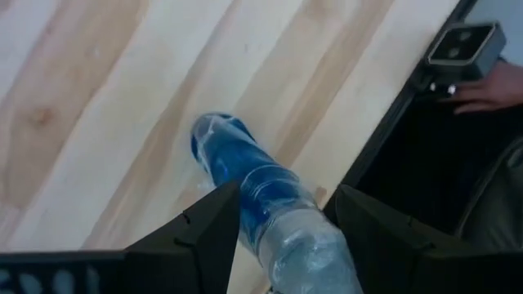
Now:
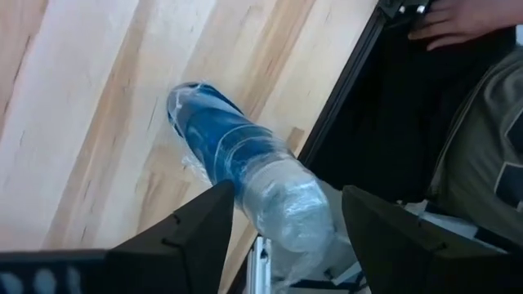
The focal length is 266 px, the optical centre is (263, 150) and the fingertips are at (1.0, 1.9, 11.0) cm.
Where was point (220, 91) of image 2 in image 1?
[248, 129]
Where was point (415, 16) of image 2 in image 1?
[445, 94]
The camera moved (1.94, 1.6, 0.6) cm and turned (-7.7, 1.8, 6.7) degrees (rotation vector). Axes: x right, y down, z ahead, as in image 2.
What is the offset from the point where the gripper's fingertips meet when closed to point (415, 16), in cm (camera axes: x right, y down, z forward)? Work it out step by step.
Same point in image 1: (445, 94)
Lens distortion: small
Corrected for the turn = (445, 94) rotated by (7.7, -1.8, -6.7) degrees = (431, 36)
Parallax in y = 36 - 16 = 20 px
Pixels from centre = 36 - 150 = -114 px
Depth = (focal length * move down - pixels from centre * move ahead) / parallax = (266 * 1.6 - (-114) * 0.6) / 20 = (425.6 - (-68.4)) / 20 = 494 / 20 = 24.7 cm
Right of the camera ≈ 14.3 cm
Down from the camera ≈ -12.6 cm
From the fingertips = (right, down, depth) - fingertips = (14.3, -12.6, 24.7) - (1.0, 1.9, 11.0) = (13.3, -14.5, 13.7) cm
Between the fingers? no
